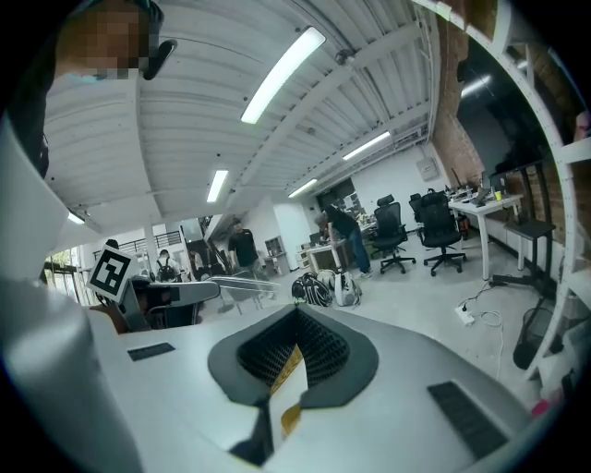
Looking at the surface at (277,244) and the surface at (311,181), what sits nearer the lens is the surface at (311,181).
Looking at the surface at (247,124) and the surface at (372,179), what sits nearer the lens is the surface at (247,124).
Looking at the surface at (331,289) and the surface at (335,144), what sits nearer the lens is the surface at (331,289).
From where the picture was taken, the surface at (419,267) is about 5.5 ft away.
